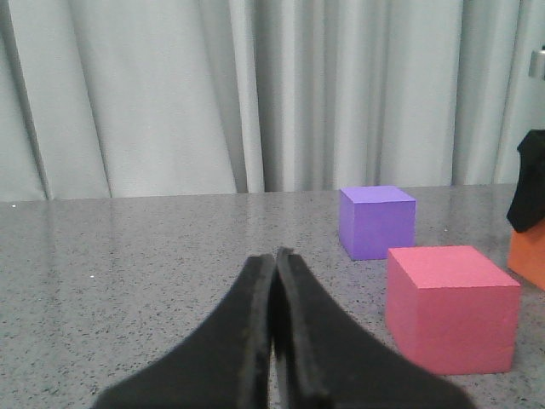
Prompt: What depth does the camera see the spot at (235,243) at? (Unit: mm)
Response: 468

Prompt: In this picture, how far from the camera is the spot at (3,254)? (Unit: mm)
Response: 455

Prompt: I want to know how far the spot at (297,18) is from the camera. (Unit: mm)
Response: 613

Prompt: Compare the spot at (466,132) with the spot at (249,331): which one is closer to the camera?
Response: spot at (249,331)

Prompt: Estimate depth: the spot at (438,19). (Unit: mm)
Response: 623

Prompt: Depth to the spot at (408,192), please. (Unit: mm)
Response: 659

